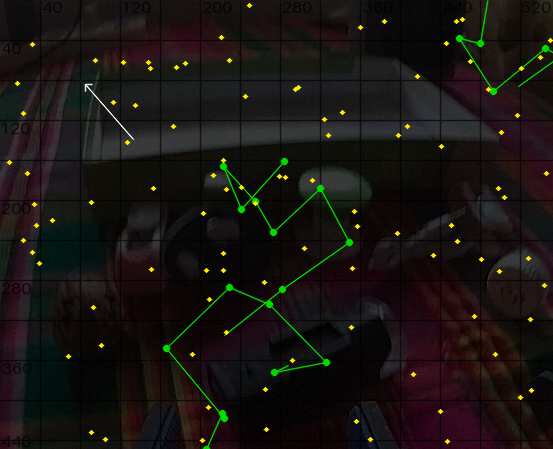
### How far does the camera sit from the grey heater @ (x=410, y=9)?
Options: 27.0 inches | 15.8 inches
15.8 inches

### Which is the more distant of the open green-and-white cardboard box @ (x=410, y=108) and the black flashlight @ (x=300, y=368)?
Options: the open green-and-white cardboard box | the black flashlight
the open green-and-white cardboard box

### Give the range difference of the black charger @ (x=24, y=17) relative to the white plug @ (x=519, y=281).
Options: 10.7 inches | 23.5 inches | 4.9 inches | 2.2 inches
10.7 inches

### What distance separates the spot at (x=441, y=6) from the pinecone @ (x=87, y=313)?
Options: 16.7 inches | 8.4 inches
16.7 inches

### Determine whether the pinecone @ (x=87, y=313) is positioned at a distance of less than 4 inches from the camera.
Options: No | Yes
No

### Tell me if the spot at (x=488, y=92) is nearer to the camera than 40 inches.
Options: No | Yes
Yes

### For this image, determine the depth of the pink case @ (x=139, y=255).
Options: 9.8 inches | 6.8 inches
6.8 inches

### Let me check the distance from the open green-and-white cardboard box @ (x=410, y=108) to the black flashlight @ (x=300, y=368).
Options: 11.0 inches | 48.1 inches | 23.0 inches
11.0 inches

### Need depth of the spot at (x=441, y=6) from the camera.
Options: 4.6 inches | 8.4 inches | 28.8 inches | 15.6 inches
15.6 inches

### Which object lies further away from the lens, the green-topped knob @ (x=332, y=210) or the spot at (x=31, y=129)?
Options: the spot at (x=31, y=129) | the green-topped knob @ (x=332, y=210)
the spot at (x=31, y=129)

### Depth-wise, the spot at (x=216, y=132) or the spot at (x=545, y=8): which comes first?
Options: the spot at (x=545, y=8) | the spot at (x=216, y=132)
the spot at (x=216, y=132)

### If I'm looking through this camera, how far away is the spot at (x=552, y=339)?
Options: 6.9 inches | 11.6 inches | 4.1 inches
6.9 inches

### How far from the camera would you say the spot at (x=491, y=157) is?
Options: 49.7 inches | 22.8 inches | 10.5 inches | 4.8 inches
10.5 inches

